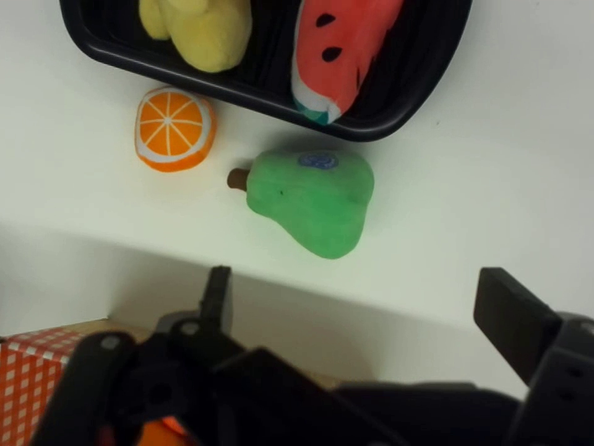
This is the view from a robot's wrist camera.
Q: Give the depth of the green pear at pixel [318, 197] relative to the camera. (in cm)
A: 26.9 cm
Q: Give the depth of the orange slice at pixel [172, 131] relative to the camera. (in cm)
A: 28.5 cm
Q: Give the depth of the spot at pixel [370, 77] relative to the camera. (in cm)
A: 30.6 cm
